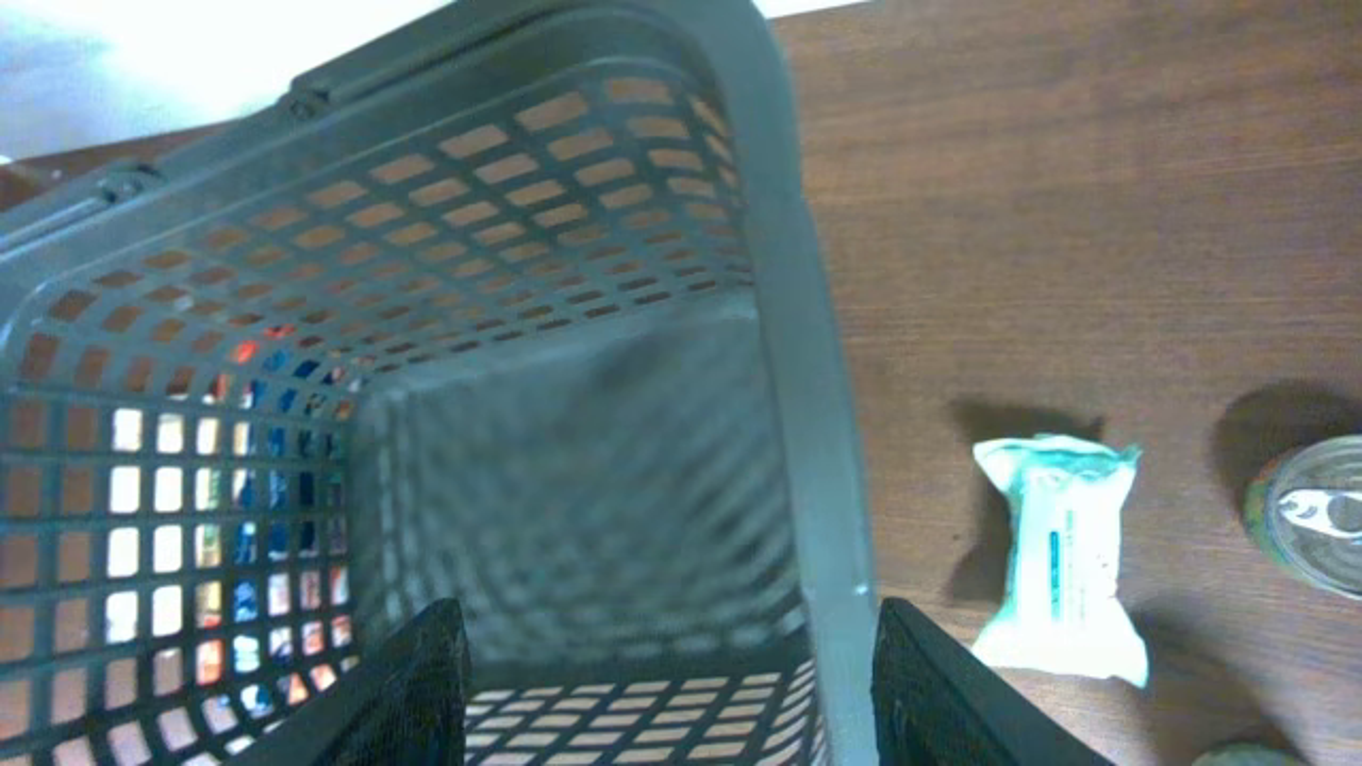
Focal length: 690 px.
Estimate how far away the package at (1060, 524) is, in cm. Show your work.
Actual span: about 12.1 cm
Opposite edges: (1059, 672), (1062, 436)
Span in pixels = sqrt((1062 - 1059)^2 + (672 - 436)^2) = 236 px
Distance = focal length * actual span / span in pixels = 690 * 12.1 / 236 = 35.4 cm
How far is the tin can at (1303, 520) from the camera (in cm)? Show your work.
Actual span: about 6.0 cm
Opposite edges: (1303, 450), (1303, 577)
Span in pixels = 577 - 450 = 127 px
Distance = focal length * actual span / span in pixels = 690 * 6.0 / 127 = 32.6 cm
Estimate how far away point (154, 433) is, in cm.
41.1
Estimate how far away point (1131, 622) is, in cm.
36.7
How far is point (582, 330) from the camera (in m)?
0.482
